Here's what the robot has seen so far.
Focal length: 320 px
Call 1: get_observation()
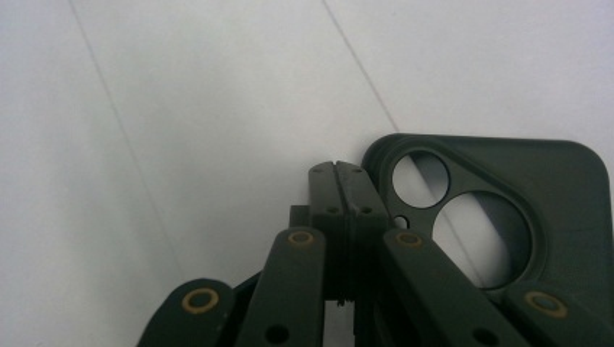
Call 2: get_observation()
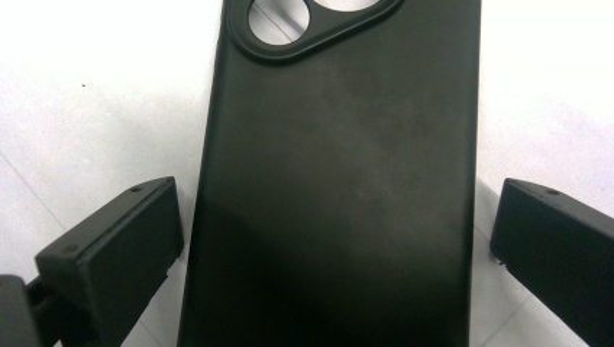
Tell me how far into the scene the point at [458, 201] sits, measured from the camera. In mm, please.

86

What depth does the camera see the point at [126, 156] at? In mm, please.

98

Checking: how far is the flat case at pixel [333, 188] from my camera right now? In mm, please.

86

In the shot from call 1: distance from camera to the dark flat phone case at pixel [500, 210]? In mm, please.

93

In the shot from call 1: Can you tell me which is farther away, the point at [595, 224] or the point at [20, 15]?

point at [20, 15]

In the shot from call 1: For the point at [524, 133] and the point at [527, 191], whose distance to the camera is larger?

point at [524, 133]

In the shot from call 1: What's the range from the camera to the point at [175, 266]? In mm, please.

111

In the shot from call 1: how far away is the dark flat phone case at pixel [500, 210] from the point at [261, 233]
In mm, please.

77

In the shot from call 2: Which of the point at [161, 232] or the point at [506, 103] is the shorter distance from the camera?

point at [161, 232]

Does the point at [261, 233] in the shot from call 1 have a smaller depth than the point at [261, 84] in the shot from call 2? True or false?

False.

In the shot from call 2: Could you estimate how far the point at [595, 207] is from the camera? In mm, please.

97

